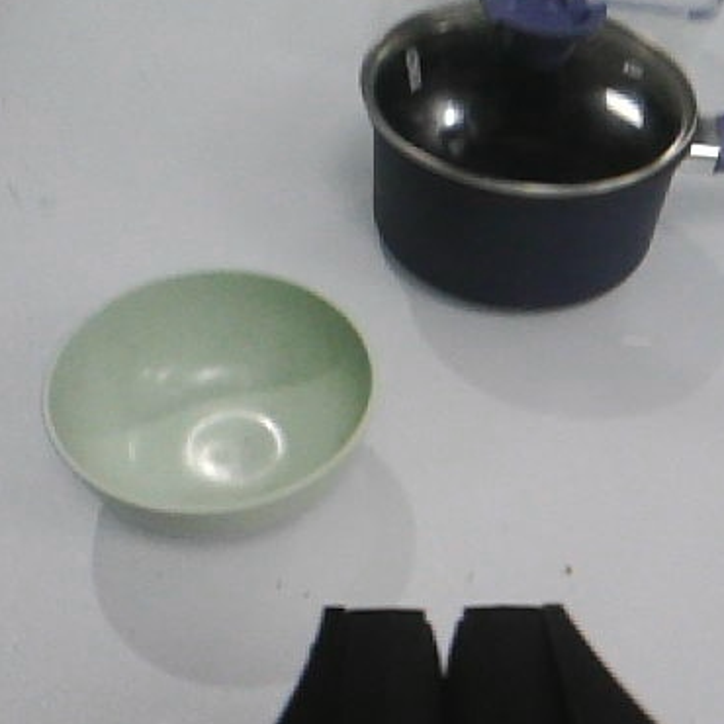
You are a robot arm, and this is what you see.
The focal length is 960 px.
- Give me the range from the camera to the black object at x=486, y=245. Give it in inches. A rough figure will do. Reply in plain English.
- I'd estimate 19 in.
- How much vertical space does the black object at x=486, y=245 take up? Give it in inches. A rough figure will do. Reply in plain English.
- It stands 3 in high.
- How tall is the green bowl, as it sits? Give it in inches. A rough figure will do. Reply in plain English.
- It's 2 in tall.
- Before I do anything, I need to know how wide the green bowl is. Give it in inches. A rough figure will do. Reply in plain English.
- Roughly 5 in.
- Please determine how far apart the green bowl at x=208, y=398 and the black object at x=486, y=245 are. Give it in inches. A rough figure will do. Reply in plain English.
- That's roughly 6 in.
